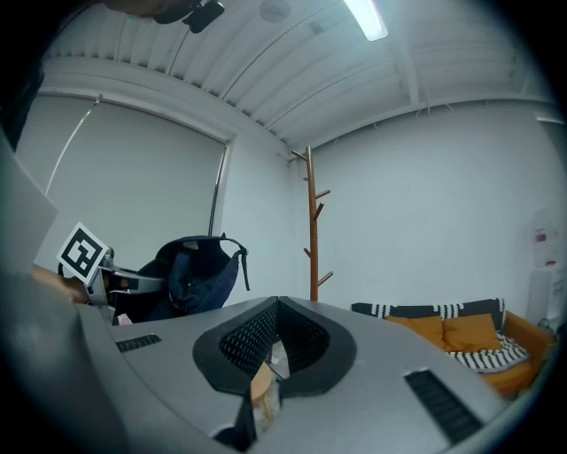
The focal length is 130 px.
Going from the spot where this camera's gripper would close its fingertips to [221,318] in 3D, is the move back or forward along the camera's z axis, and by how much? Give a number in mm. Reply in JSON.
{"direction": "back", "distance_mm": 41}

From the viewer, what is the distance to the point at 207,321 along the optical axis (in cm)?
6.1

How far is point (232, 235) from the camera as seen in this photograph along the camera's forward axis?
1.107 meters

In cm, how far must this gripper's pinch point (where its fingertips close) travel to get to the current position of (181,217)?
125.9

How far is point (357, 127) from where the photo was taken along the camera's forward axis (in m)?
1.208

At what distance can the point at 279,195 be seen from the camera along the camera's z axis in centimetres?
155.0

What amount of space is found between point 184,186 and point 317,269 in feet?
4.156

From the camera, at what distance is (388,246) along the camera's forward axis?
3.301ft

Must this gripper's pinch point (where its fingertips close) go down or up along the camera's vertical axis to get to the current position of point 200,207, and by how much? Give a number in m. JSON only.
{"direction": "up", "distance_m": 0.242}

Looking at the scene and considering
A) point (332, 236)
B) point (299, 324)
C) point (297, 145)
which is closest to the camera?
point (299, 324)

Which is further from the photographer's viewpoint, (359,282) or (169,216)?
(359,282)

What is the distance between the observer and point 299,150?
1674 millimetres

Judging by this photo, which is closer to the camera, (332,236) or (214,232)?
(214,232)

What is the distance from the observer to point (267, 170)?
1448mm

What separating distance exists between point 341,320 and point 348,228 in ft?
4.457

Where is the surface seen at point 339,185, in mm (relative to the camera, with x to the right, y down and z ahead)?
(622, -471, 1377)

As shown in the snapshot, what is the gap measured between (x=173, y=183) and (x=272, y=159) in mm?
1112

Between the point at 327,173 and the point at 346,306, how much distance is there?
1482 millimetres

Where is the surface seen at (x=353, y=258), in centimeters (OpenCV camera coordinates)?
(68.3, 29.2, 119.5)

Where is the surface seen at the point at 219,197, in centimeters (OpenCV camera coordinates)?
(-59.5, -28.9, 115.7)

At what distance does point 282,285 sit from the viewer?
1456 millimetres

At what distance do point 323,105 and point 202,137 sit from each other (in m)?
1.382

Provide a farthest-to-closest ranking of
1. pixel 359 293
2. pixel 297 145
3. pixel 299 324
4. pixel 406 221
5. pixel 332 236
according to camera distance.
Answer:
pixel 297 145 → pixel 332 236 → pixel 359 293 → pixel 406 221 → pixel 299 324

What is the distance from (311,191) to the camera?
1.834ft

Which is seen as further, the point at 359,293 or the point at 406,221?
the point at 359,293

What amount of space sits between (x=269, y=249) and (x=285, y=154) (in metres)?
1.290

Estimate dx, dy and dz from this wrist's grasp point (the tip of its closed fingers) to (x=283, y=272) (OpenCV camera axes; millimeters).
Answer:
(3, 453, 1379)
